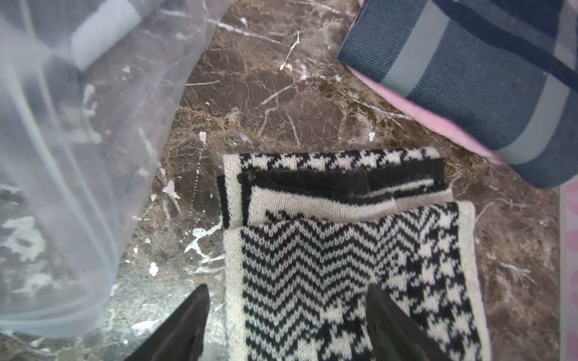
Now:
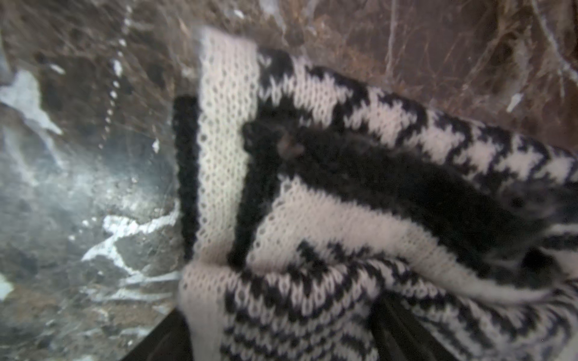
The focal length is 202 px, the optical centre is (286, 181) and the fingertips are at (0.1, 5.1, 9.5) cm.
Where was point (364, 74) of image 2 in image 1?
[288, 147]
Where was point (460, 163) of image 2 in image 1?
[333, 168]
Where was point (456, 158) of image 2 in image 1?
[330, 166]
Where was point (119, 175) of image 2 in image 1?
[198, 210]
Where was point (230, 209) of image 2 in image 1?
[239, 207]
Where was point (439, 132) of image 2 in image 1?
[316, 159]
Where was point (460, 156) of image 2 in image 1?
[332, 165]
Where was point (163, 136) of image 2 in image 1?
[213, 190]
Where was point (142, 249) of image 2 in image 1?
[208, 243]
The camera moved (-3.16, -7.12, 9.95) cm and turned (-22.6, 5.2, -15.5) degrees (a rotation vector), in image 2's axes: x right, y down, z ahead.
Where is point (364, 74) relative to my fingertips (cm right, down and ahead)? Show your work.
In image 1: (288, 147)
Lens distortion: small
Corrected for the turn = (288, 147) rotated by (22.6, -5.2, 15.5) degrees = (291, 55)
Shift in x = 291 - 364 = -73 px
Pixels from centre = 291 - 286 = 5 px
Depth = (focal length * move right - pixels from centre * move ahead) / shift = (202 * (-3.16) - 5 * 9.95) / (-73) = (-638.32 - 49.75) / (-73) = -688.07 / (-73) = 9.4 cm
Right of the camera: about 3.6 cm
Down from the camera: about -4.7 cm
From the fingertips = (right, down, depth) - fingertips = (3.6, -4.7, 9.4) - (0.1, 5.1, 9.5) = (3.5, -9.8, -0.1) cm
If I closed now, would that point be between the fingertips? no
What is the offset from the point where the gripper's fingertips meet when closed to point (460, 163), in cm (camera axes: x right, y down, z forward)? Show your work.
In image 1: (333, 168)
Lens distortion: small
Corrected for the turn = (333, 168) rotated by (22.6, -5.2, 15.5) degrees = (331, 96)
Shift in x = 331 - 460 = -129 px
Pixels from centre = 331 - 286 = 45 px
Depth = (focal length * move right - pixels from centre * move ahead) / shift = (202 * (-3.16) - 45 * 9.95) / (-129) = (-638.32 - 447.75) / (-129) = -1086.07 / (-129) = 8.4 cm
Right of the camera = (x - centre x) * depth / focal length = (460 - 286) * 8.4 / 202 = 7.2 cm
Down from the camera = (y - centre y) * depth / focal length = (163 - 181) * 8.4 / 202 = -0.7 cm
From the fingertips = (right, down, depth) - fingertips = (7.2, -0.7, 8.4) - (0.1, 5.1, 9.5) = (7.1, -5.8, -1.1) cm
If I closed now, would that point be between the fingertips? no
